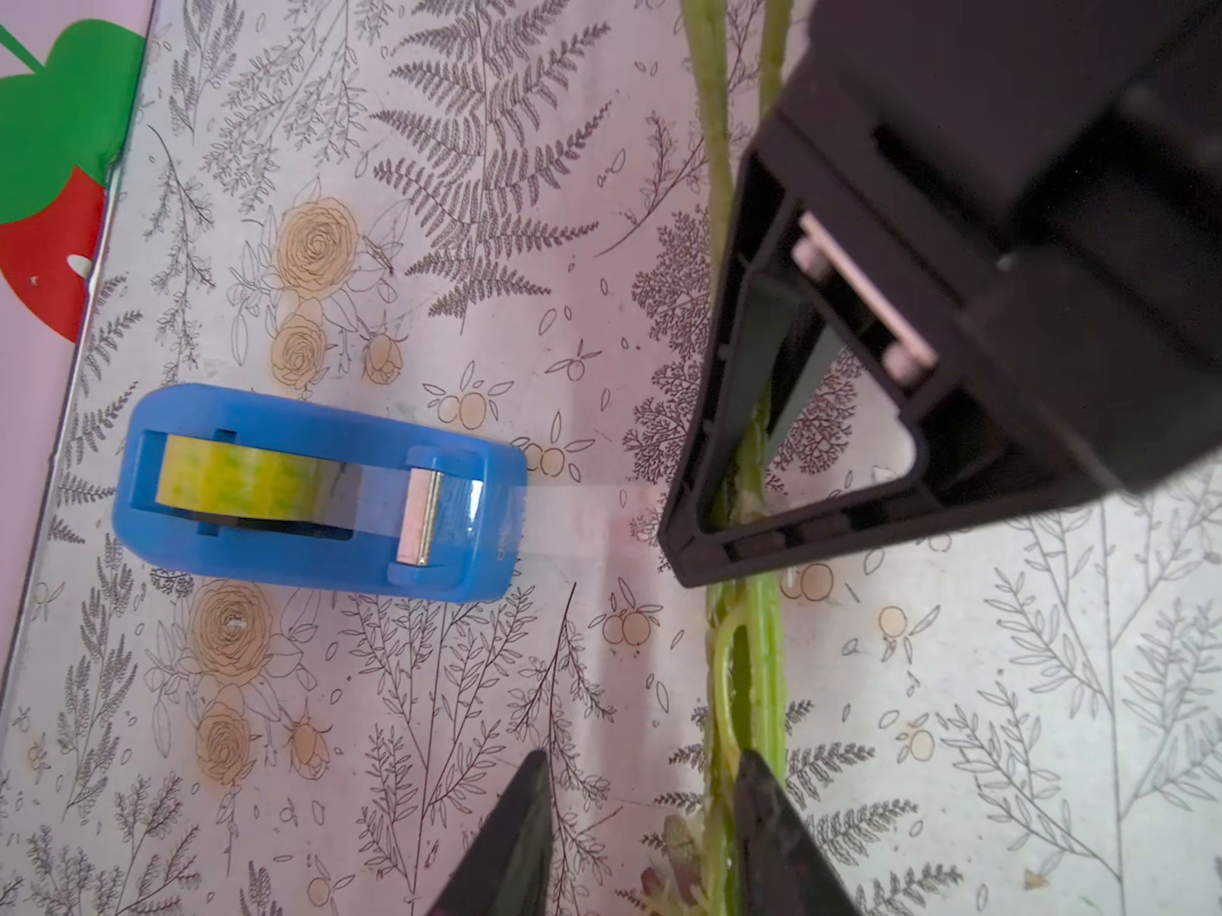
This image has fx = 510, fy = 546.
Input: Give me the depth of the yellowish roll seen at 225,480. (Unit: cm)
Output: 14.0 cm
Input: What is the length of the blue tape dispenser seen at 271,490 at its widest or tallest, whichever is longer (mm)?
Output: 120 mm
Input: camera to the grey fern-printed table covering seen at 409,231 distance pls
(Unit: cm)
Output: 19.5 cm
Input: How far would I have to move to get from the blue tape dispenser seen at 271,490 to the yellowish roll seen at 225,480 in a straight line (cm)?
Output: 1.1 cm
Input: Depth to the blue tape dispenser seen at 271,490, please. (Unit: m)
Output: 0.144 m
